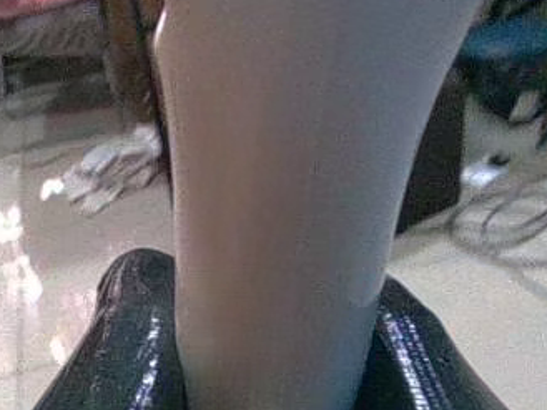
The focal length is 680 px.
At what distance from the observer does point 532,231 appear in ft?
4.610

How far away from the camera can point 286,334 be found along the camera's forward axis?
0.200ft

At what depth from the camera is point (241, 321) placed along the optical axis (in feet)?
0.199

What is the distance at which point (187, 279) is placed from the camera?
0.205 ft

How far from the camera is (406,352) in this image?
0.070 metres

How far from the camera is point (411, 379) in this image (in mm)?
67

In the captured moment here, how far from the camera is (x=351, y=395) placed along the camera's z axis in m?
0.070
